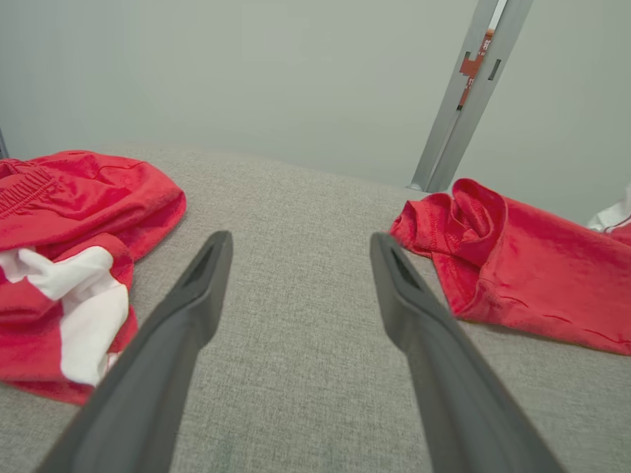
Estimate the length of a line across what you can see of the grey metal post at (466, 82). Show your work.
Actual span ≈ 8.1 cm
Opposite edges: (450, 76), (492, 92)
Apparent span = √((492 − 450)² + (92 − 76)²) = 45 px
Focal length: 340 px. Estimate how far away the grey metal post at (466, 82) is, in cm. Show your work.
Distance = focal length × actual span / apparent span = 340 × 8.1 / 45 = 61.2 cm
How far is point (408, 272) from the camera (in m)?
0.09
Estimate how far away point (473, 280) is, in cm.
25.1
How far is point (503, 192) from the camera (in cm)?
70.1
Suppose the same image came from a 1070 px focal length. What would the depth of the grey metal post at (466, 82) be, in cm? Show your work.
Distance = focal length × actual span / apparent span = 1070 × 8.1 / 45 = 192.6 cm
